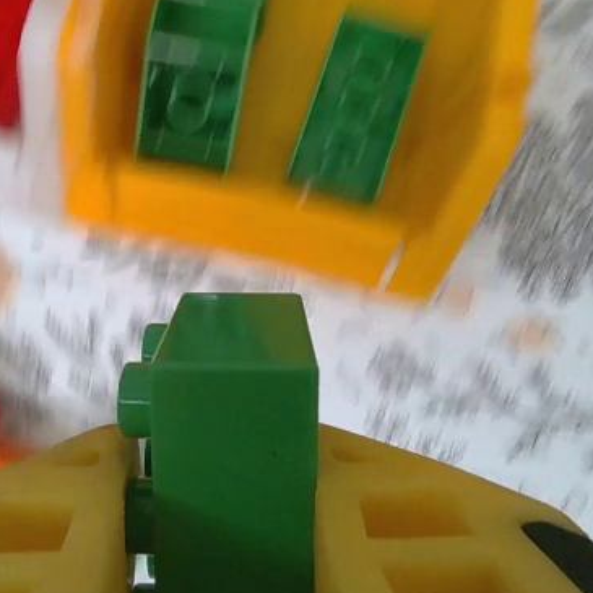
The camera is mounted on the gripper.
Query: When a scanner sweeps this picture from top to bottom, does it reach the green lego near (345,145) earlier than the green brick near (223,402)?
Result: yes
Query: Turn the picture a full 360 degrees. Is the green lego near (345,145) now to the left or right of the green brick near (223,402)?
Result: right
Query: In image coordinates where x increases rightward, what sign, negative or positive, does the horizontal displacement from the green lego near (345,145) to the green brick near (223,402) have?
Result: negative
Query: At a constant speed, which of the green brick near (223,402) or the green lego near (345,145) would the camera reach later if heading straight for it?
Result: the green lego
